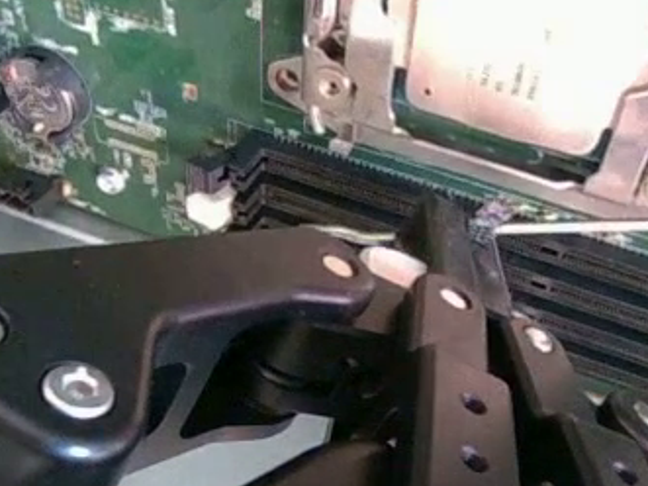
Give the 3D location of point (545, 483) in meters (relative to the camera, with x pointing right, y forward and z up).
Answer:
(0.028, 0.095, -0.031)

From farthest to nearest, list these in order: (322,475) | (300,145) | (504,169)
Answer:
(300,145) > (504,169) > (322,475)

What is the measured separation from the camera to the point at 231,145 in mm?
182

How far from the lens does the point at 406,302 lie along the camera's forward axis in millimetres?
116

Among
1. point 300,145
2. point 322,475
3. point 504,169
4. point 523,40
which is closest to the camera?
point 322,475

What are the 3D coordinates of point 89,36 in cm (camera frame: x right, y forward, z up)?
(-5.5, 18.9, 4.8)

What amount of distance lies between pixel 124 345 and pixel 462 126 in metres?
0.094

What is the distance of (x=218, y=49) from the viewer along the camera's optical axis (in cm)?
17.5

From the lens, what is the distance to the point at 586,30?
130 millimetres

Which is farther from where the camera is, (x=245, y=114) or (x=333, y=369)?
(x=245, y=114)

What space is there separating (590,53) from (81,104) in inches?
4.96

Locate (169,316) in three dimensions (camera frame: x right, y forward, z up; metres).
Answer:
(-0.018, 0.090, -0.009)

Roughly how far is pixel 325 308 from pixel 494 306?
1.33 inches

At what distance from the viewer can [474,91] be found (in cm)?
14.5

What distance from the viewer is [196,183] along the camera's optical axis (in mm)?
179

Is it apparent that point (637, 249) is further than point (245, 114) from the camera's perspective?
No

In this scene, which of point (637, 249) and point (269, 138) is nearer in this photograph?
point (637, 249)

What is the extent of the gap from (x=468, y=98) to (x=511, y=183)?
2.5 cm

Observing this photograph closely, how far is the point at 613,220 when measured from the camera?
15.7 cm

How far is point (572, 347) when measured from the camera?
0.595ft

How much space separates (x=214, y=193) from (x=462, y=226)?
6.1cm

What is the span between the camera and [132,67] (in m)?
0.189
